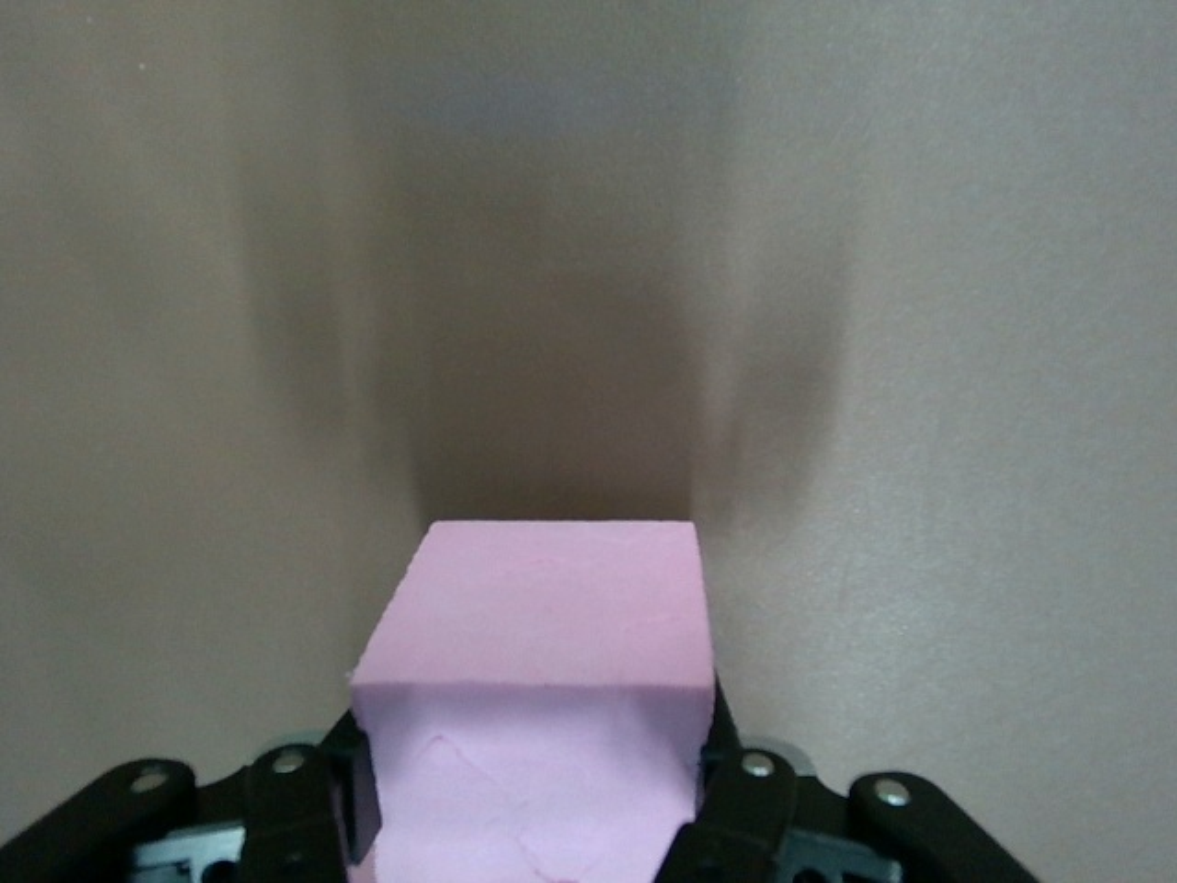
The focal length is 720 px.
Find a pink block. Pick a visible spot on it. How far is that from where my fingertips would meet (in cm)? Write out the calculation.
Where the fingertips would meet: at (549, 719), depth ≈ 16.4 cm
Pink block: at (534, 681), depth ≈ 11.8 cm
Ahead = object depth − fingertip depth = 11.8 − 16.4 = -4.6 cm
Right of the fingertips ≈ 0.0 cm
Down from the fingertips ≈ -2.4 cm
Distance = √(ahead² + right² + down²) = √((-4.6)² + 0.0² + (-2.4)²) = 5.2 cm
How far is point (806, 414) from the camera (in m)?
0.165
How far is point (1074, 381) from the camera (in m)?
0.152
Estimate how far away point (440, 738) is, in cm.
12.1
